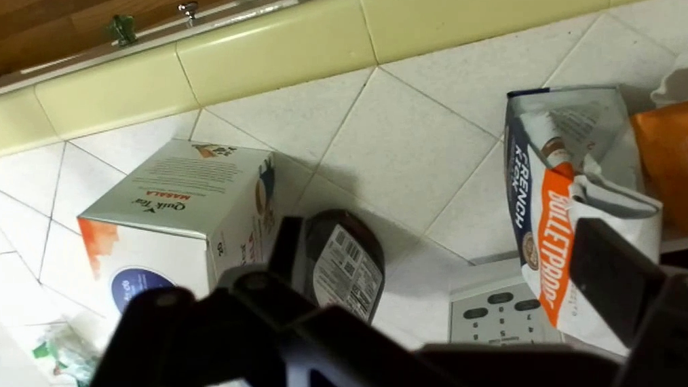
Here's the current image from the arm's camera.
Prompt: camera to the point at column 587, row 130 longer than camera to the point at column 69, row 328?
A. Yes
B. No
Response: B

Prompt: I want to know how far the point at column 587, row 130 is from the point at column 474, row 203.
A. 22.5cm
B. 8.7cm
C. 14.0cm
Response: C

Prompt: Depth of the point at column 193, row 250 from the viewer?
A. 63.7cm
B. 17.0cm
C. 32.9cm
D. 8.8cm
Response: C

